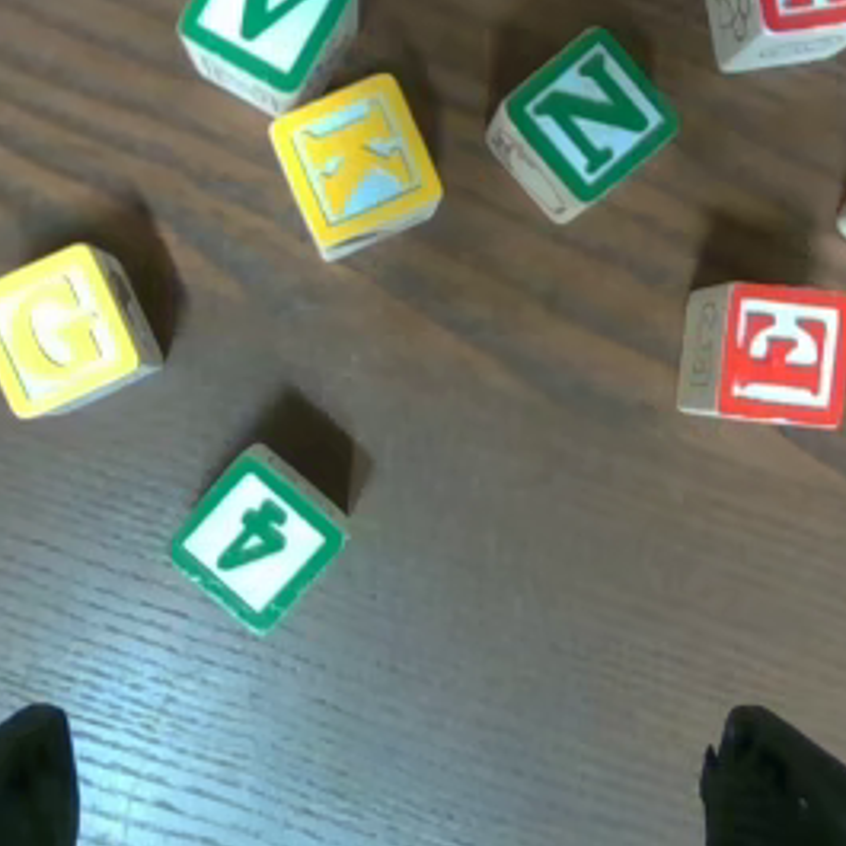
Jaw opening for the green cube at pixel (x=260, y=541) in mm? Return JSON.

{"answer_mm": 29}

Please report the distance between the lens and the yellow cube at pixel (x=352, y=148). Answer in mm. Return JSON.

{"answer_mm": 226}

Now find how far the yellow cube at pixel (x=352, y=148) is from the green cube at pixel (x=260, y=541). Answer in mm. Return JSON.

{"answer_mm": 88}

